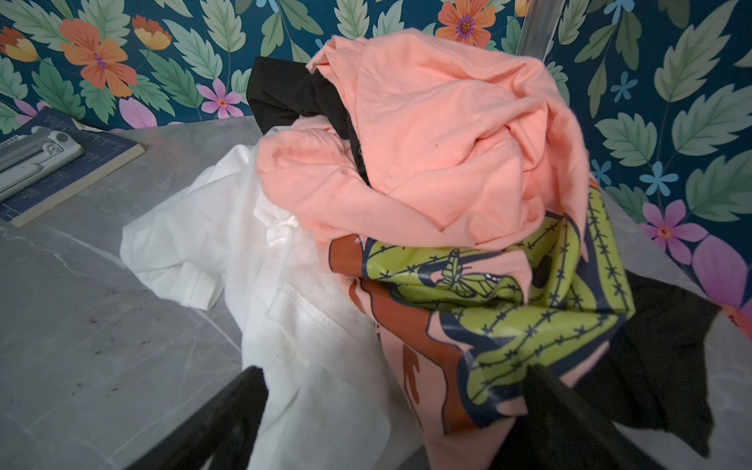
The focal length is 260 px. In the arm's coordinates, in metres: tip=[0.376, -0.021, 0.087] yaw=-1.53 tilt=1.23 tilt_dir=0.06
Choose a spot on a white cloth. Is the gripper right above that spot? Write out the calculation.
White cloth: at (215, 239)
Spot straight below the gripper: (396, 412)
Gap right in the image ≈ -0.120 m
Gap up in the image ≈ 0.090 m
Image right, in the arm's axes = (cos(yaw), sin(yaw)) = (cos(-1.53), sin(-1.53)) = (0.041, -0.999)
Image up, in the arm's axes = (-sin(yaw), cos(yaw)) = (0.999, 0.041)
Move = gap right × image right + gap up × image up = -0.120 × (0.041, -0.999) + 0.090 × (0.999, 0.041) = (0.085, 0.124) m
New position = tip + move = (0.376, -0.021) + (0.085, 0.124) = (0.461, 0.103) m
Length of the move = √(0.085² + 0.124²) = 0.150 m
Lined up (within 0.02 m)? 0.150 ≥ 0.02, so no
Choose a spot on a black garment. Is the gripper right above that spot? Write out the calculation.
Black garment: at (646, 384)
Spot straight below the gripper: (396, 412)
Gap right in the image ≈ 0.122 m
Gap up in the image ≈ 0.007 m
Image right, in the arm's axes = (cos(yaw), sin(yaw)) = (cos(-1.53), sin(-1.53)) = (0.041, -0.999)
Image up, in the arm's axes = (-sin(yaw), cos(yaw)) = (0.999, 0.041)
Move = gap right × image right + gap up × image up = 0.122 × (0.041, -0.999) + 0.007 × (0.999, 0.041) = (0.012, -0.122) m
New position = tip + move = (0.376, -0.021) + (0.012, -0.122) = (0.388, -0.143) m
Length of the move = √(0.012² + (-0.122)²) = 0.123 m
Lined up (within 0.02 m)? 0.123 ≥ 0.02, so no
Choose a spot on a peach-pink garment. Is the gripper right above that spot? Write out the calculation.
Peach-pink garment: at (466, 124)
Spot straight below the gripper: (396, 412)
Gap right in the image ≈ 0.045 m
Gap up in the image ≈ 0.114 m
Image right, in the arm's axes = (cos(yaw), sin(yaw)) = (cos(-1.53), sin(-1.53)) = (0.041, -0.999)
Image up, in the arm's axes = (-sin(yaw), cos(yaw)) = (0.999, 0.041)
Move = gap right × image right + gap up × image up = 0.045 × (0.041, -0.999) + 0.114 × (0.999, 0.041) = (0.116, -0.040) m
New position = tip + move = (0.376, -0.021) + (0.116, -0.040) = (0.492, -0.061) m
Length of the move = √(0.116² + (-0.040)²) = 0.123 m
Lined up (within 0.02 m)? 0.123 ≥ 0.02, so no
